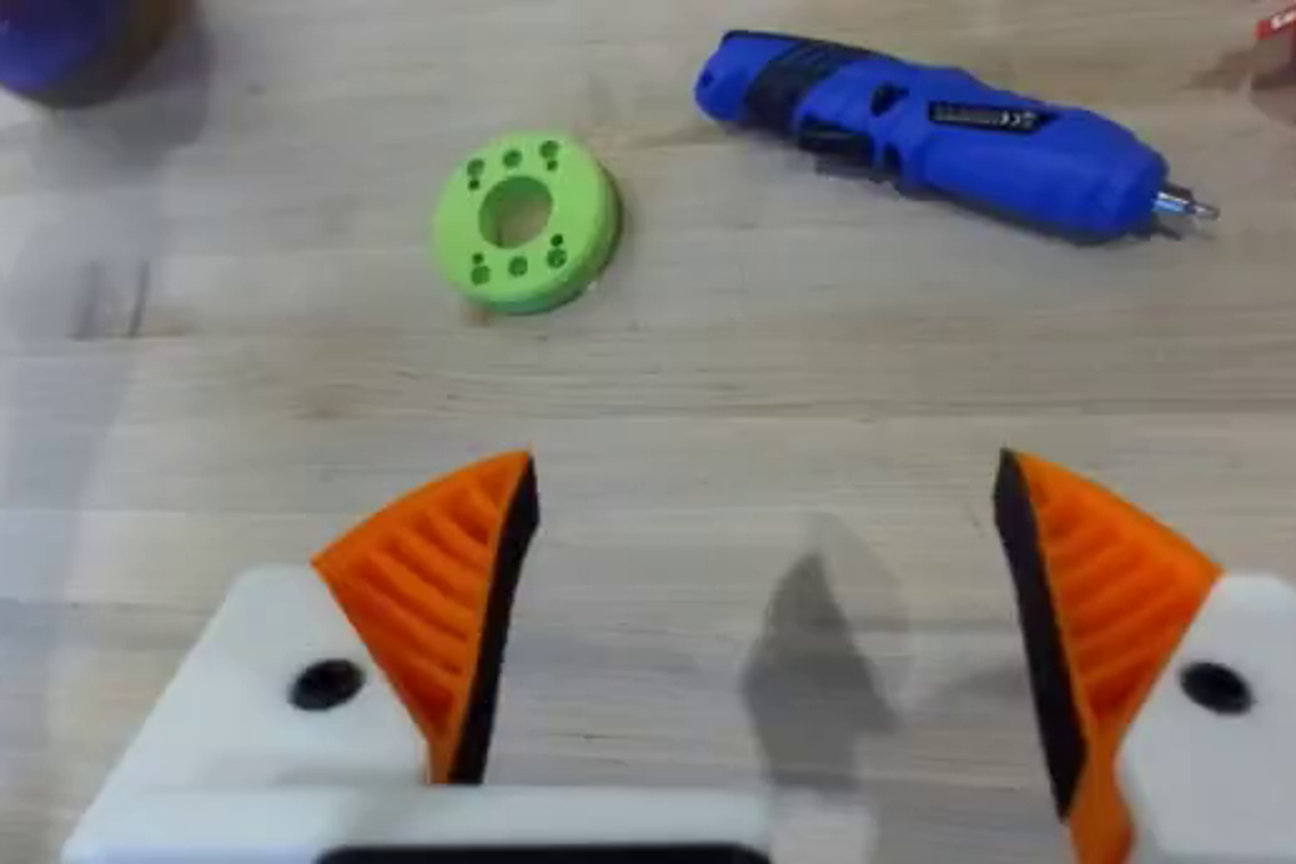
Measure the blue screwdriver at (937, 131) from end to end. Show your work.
True span ≈ 22.5 cm
Edge pixels: (707, 65), (1217, 211)
Span in pixels = √((1217 − 707)² + (211 − 65)²) = 530 px
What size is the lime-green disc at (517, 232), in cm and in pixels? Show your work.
True span ≈ 8.7 cm
Edge pixels: (459, 291), (591, 159)
Span in pixels = √((591 − 459)² + (291 − 159)²) = 187 px
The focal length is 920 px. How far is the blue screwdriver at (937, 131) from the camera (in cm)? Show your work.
Depth = focal length × true span / span in pixels = 920 × 22.5 / 530 = 39.1 cm
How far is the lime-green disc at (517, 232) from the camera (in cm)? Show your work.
Depth = focal length × true span / span in pixels = 920 × 8.7 / 187 = 42.8 cm
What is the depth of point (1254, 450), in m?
0.358
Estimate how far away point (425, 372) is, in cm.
44.3
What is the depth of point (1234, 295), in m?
0.375
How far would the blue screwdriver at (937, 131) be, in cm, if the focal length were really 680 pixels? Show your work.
Depth = focal length × true span / span in pixels = 680 × 22.5 / 530 = 28.9 cm
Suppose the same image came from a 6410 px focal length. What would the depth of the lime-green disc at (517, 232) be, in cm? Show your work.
Depth = focal length × true span / span in pixels = 6410 × 8.7 / 187 = 298.2 cm
